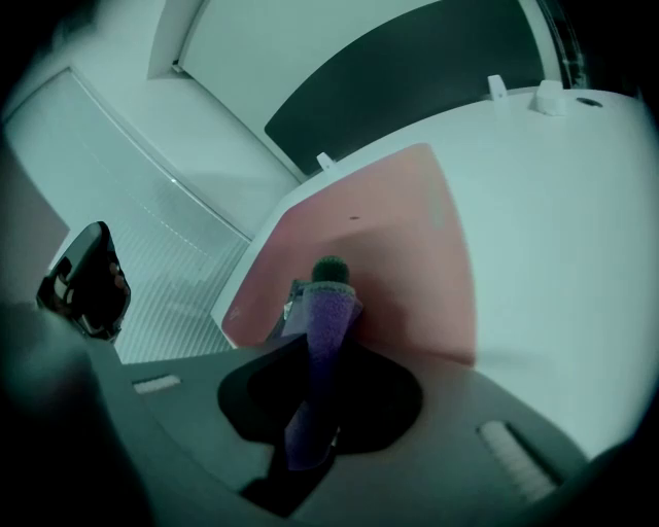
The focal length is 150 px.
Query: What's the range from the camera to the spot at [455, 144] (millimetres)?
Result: 171 mm.
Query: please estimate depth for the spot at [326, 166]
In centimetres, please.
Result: 48.8 cm.
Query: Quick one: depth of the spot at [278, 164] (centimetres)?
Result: 75.2 cm.
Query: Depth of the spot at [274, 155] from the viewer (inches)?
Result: 29.0 in.
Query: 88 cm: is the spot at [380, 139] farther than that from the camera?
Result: No.
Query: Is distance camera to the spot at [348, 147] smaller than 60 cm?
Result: Yes.
